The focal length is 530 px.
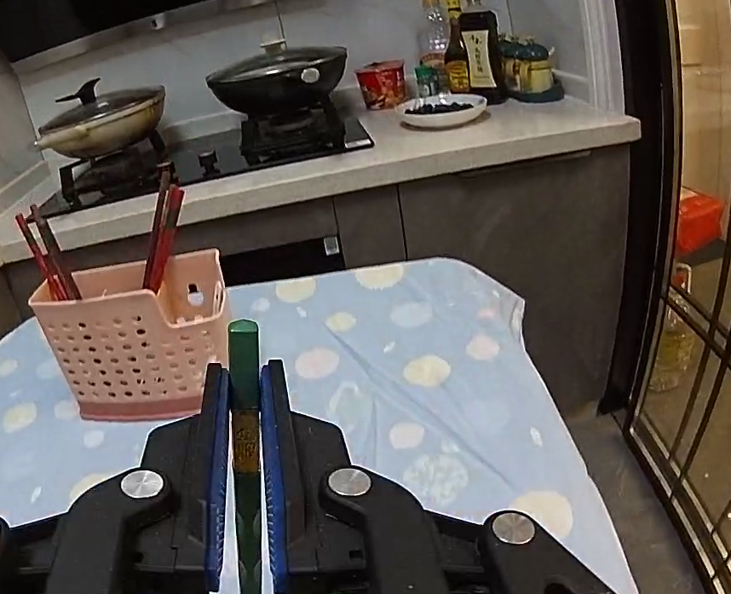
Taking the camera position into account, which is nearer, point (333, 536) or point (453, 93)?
point (333, 536)

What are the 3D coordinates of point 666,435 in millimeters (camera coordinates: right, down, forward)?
(795, 363, 1174)

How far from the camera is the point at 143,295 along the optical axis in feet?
1.381

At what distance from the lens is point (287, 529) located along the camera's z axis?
0.239 ft

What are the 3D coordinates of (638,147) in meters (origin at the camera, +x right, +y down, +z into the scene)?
(0.585, -0.287, 0.966)

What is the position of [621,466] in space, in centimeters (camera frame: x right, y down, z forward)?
(69.6, 44.8, 123.5)

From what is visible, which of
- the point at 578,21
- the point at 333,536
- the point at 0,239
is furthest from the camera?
the point at 578,21

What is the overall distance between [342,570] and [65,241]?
0.990 m

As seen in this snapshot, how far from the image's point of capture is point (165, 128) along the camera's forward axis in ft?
4.411

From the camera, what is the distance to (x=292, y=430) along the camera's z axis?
9.6cm

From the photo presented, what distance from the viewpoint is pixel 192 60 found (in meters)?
1.270

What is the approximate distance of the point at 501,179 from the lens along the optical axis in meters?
0.952

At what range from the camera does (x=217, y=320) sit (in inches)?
17.80

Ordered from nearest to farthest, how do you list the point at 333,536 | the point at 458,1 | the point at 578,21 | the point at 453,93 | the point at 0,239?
1. the point at 333,536
2. the point at 0,239
3. the point at 578,21
4. the point at 458,1
5. the point at 453,93

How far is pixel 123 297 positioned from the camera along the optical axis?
41.9 centimetres

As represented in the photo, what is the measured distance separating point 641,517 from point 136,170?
4.801 ft

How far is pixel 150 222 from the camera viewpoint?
0.886m

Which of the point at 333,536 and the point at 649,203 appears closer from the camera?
the point at 333,536

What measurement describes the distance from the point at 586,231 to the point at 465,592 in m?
1.084

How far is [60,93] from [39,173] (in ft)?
0.804

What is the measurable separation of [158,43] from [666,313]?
144.3cm

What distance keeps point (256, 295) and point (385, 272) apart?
0.556ft

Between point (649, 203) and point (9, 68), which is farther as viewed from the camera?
point (9, 68)
